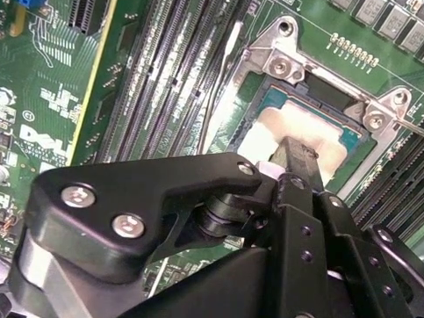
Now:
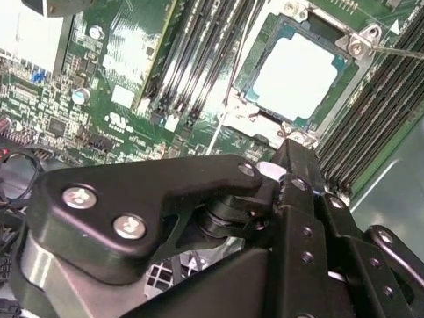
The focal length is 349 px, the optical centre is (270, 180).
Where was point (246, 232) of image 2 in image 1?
on the gripper
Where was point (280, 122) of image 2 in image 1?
hidden
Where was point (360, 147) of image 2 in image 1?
hidden
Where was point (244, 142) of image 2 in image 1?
hidden
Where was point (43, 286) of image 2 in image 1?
on the gripper
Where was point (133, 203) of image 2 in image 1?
on the gripper
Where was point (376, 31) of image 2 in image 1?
[403, 95]
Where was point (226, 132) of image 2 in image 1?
hidden
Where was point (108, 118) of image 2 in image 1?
hidden
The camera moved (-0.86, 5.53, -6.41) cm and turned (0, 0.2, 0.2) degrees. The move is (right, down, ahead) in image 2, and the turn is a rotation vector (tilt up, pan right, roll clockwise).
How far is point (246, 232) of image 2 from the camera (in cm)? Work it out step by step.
Same point in image 1: it moves with the camera, so can't triangulate
Estimated depth ≈ 11.3 cm
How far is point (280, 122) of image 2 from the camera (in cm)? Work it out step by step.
Same point in image 1: hidden, so can't triangulate
Estimated depth ≈ 24.1 cm
